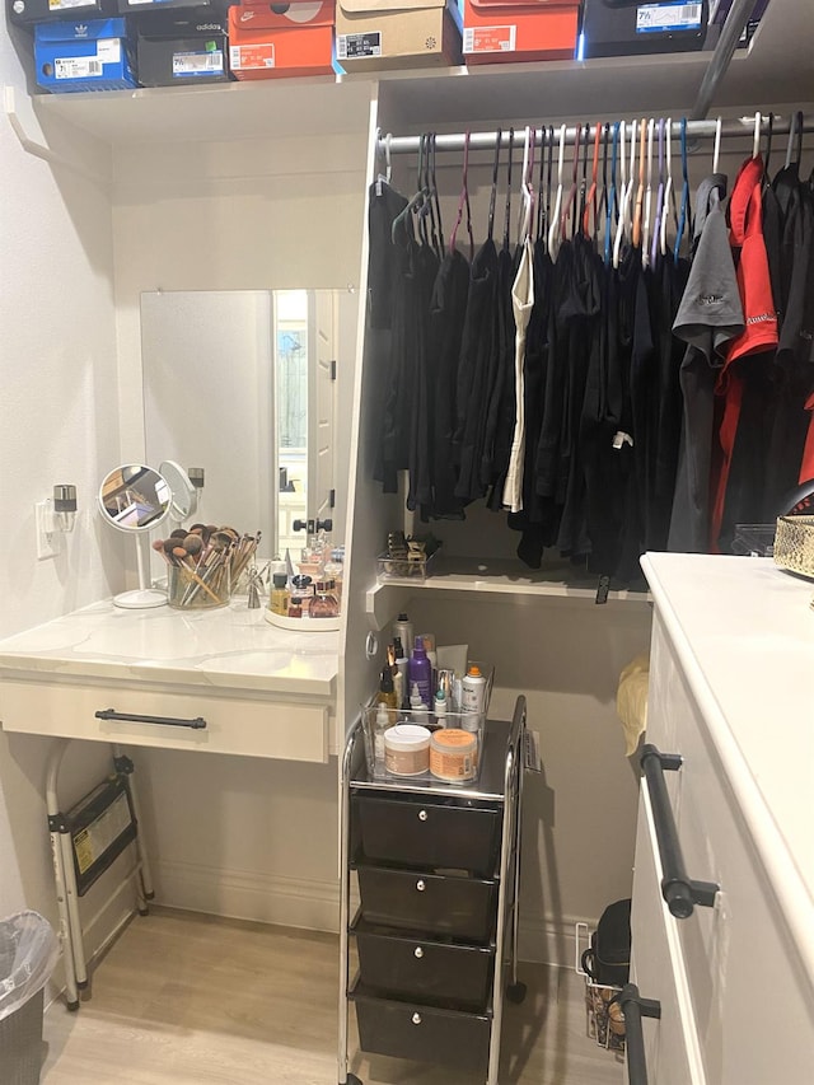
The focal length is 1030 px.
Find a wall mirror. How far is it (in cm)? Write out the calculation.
Location: (251, 403)
Edges: (215, 291), (299, 546)
Size in pixels = sqrt((299 - 215)**2 + (546 - 291)**2) = 268 px
Physical size ~ 63.2 cm
Depth = focal length * physical size / size in pixels = 1030 * 63.2 / 268 = 242.9 cm
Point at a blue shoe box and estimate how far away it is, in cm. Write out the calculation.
Location: (83, 56)
Edges: (34, 54), (130, 57)
Size in pixels = sqrt((130 - 34)**2 + (57 - 54)**2) = 96 px
Physical size ~ 19.1 cm
Depth = focal length * physical size / size in pixels = 1030 * 19.1 / 96 = 204.9 cm
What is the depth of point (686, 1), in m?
1.825
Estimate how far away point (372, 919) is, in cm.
201.2
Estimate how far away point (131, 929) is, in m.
2.535
